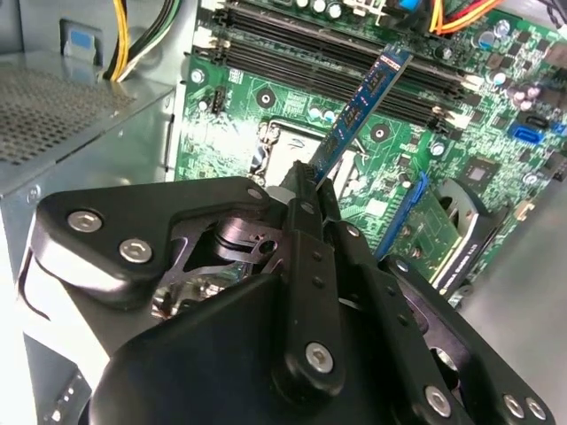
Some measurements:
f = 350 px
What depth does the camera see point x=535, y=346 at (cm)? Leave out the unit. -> 21.1
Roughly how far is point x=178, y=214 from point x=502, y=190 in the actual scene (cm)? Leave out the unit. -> 23.0
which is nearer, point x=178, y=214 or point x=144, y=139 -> point x=178, y=214
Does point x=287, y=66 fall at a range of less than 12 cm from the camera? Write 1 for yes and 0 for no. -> 0
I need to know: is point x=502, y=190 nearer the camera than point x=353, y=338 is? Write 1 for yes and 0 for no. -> 0
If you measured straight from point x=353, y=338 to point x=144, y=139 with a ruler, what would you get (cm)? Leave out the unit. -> 16.6
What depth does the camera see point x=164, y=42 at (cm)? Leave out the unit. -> 21.5
